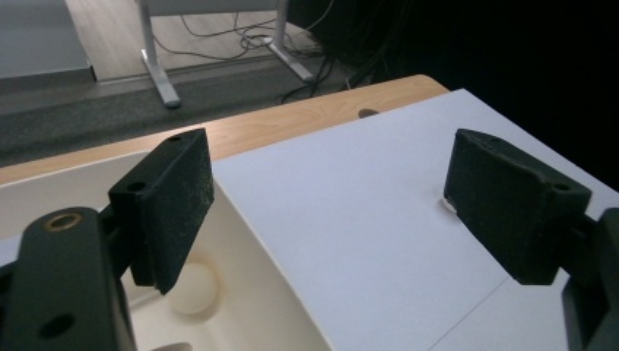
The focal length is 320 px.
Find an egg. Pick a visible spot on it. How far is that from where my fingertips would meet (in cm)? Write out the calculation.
Where the fingertips would meet: pixel (323, 161), depth ≈ 10.8 cm
Egg: pixel (193, 288), depth ≈ 27.4 cm
Ahead = object depth - fingertip depth = 27.4 - 10.8 = 16.6 cm
Right of the fingertips ≈ -10.5 cm
Down from the fingertips ≈ 10.3 cm
Distance = sqrt(ahead^2 + right^2 + down^2) = sqrt(16.6^2 + (-10.5)^2 + 10.3^2) = 22.2 cm
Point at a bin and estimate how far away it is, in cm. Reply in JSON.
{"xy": [278, 285], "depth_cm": 16.5}
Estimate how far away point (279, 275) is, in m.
0.158
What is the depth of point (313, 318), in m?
0.145
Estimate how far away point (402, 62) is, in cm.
164.0
